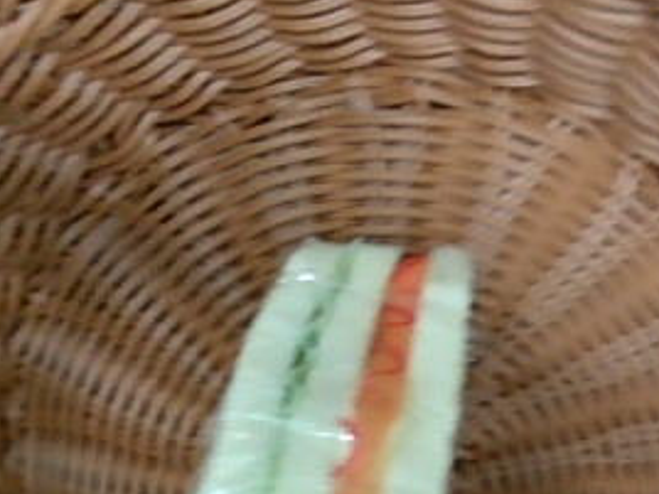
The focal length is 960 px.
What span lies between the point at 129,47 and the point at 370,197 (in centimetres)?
6.8

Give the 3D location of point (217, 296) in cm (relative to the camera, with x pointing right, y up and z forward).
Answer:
(-3.0, -1.4, 27.0)

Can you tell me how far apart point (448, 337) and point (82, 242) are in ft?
0.36

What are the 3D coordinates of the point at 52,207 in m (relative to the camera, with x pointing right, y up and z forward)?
(-0.072, 0.009, 0.267)

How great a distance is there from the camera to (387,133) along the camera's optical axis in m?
0.26

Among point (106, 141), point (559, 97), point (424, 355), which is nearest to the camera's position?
point (424, 355)

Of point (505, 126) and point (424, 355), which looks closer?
point (424, 355)

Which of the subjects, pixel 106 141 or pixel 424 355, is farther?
pixel 106 141

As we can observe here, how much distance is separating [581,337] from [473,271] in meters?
0.04

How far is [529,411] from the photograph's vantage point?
0.26 meters

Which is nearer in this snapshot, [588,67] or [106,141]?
[588,67]

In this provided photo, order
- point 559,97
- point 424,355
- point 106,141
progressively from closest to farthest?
1. point 424,355
2. point 559,97
3. point 106,141

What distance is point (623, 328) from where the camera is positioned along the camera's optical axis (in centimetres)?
24.9

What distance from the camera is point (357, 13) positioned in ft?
0.77

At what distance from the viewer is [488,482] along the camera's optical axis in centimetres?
26.0

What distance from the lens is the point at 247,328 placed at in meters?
0.27

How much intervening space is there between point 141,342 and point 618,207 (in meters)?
0.14

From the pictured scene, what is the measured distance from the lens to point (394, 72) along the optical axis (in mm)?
251

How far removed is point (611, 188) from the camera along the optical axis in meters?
0.25

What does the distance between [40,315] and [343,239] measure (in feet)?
0.29

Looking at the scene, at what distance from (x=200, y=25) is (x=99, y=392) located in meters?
0.10

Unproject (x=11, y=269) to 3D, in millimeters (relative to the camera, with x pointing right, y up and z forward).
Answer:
(-84, -7, 271)

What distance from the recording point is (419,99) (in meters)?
0.25
